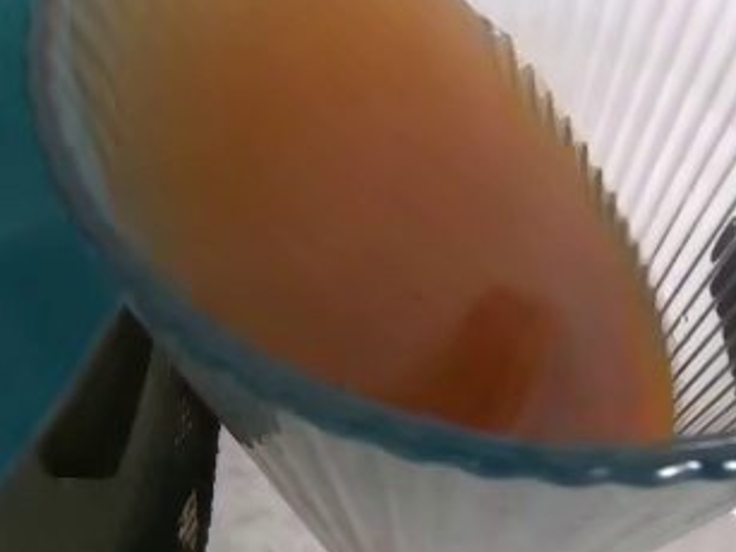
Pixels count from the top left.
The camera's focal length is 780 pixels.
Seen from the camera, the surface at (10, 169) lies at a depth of 203 millimeters.
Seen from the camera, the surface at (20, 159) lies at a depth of 201 millimeters.
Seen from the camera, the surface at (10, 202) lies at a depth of 203 millimeters.
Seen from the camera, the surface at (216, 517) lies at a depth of 272 millimeters.
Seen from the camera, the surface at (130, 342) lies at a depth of 94 millimeters.
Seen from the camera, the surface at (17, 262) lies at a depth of 197 millimeters.
